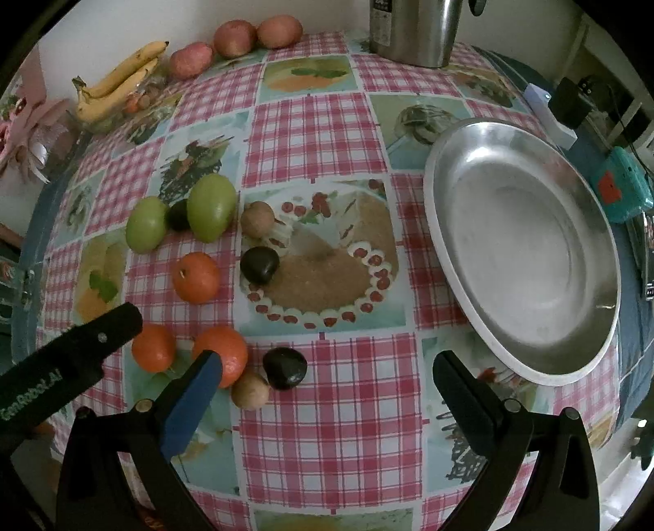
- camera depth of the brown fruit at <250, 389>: 13.8 centimetres
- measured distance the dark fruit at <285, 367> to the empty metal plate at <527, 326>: 18.2 centimetres
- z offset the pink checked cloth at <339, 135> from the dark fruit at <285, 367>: 6.3 centimetres
